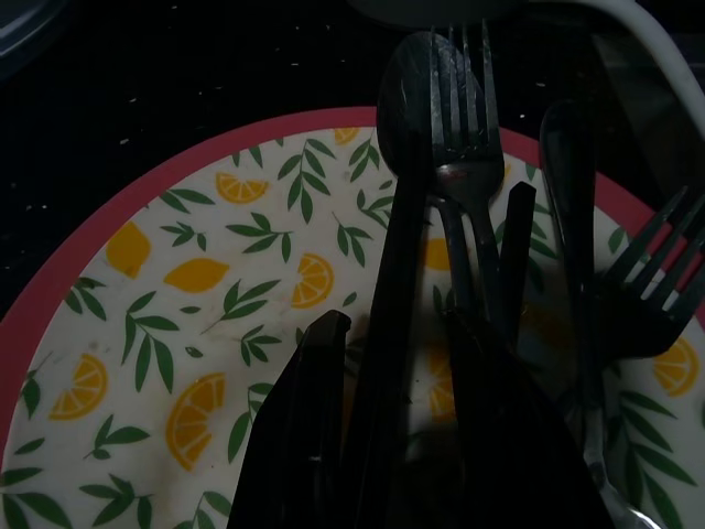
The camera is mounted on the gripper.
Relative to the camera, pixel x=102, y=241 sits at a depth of 15.2 cm.
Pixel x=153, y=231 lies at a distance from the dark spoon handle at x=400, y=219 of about 8.6 cm.
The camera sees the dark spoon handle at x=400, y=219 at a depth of 14.3 cm.
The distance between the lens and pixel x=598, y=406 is 11.7 cm.
